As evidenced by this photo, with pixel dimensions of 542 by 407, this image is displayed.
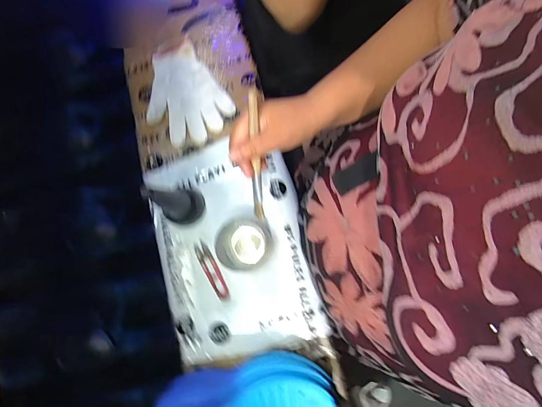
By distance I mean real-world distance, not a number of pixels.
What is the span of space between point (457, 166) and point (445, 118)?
0.038m

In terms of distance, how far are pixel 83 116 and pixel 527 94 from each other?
72.9 centimetres

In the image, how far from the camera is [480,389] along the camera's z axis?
0.201m

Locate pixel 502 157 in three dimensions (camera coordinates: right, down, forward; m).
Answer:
(0.141, -0.028, 0.192)

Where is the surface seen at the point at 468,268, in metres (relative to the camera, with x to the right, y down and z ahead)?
(0.124, 0.041, 0.198)

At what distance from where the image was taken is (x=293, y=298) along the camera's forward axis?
507 mm

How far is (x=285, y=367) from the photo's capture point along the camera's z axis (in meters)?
0.428

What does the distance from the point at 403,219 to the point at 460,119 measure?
0.271 ft

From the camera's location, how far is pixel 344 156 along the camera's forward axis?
1.249 feet

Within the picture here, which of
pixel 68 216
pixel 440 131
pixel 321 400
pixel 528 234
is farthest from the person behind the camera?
pixel 68 216

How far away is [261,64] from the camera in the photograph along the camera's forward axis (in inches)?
29.46

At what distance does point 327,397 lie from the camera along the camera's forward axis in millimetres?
418

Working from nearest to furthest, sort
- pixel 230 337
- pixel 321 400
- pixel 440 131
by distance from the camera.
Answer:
pixel 440 131
pixel 321 400
pixel 230 337

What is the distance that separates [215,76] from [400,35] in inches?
13.78

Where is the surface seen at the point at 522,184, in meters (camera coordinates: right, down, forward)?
(0.144, -0.011, 0.181)

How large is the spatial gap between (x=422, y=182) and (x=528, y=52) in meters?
0.100

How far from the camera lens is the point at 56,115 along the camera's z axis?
0.739 metres

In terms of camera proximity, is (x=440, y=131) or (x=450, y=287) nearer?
(x=450, y=287)

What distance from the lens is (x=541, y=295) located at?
16.5cm

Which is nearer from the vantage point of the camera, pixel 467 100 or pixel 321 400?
pixel 467 100

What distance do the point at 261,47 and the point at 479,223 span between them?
620 mm

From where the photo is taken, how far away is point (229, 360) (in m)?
0.503

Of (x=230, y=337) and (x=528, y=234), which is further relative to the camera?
(x=230, y=337)
